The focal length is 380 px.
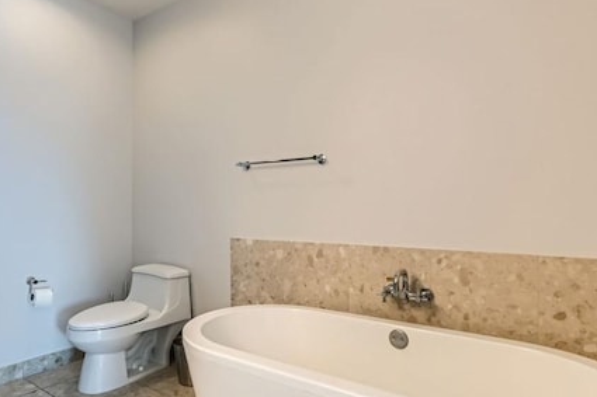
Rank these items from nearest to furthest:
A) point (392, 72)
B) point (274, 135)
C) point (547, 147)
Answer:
point (547, 147) → point (392, 72) → point (274, 135)

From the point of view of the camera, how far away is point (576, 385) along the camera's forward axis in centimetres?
130

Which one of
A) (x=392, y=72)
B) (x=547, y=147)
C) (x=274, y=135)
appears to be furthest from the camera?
(x=274, y=135)

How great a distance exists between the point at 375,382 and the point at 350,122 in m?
1.20

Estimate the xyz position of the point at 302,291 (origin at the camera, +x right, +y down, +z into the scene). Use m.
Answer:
(0.01, 0.50, 2.09)

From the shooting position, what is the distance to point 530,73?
5.20ft

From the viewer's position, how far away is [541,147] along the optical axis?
1.56 metres

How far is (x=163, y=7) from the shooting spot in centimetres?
268

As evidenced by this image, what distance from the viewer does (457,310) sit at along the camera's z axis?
67.5 inches

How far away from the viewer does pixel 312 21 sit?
81.7 inches

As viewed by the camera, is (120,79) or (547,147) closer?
(547,147)

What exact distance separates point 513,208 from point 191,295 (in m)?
1.88

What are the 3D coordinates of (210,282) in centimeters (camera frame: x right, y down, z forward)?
(-58, 54, 242)

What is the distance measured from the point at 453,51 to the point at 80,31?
2.35 metres

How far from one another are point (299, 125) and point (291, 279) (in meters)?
0.85

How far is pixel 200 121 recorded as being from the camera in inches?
97.9

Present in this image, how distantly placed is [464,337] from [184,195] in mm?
1819

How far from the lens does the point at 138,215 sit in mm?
2806

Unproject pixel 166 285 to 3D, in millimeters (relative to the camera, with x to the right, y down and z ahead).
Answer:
(-852, 558, 2384)

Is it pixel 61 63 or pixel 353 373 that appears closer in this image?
pixel 353 373

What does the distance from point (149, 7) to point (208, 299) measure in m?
2.09

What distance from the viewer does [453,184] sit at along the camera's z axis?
1.72m

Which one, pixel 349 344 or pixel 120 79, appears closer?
pixel 349 344
